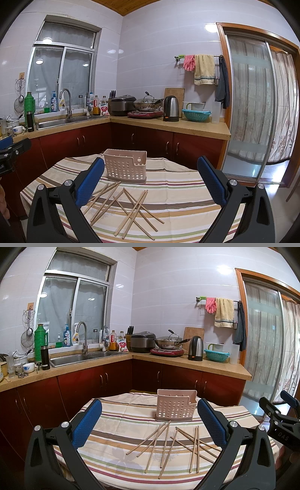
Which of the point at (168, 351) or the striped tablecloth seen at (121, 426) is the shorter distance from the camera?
striped tablecloth seen at (121, 426)
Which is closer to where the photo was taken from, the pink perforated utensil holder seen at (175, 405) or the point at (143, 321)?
pink perforated utensil holder seen at (175, 405)
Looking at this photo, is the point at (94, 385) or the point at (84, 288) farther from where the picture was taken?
point at (84, 288)
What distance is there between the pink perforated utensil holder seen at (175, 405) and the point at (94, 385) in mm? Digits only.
679
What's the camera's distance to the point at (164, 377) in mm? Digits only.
1047
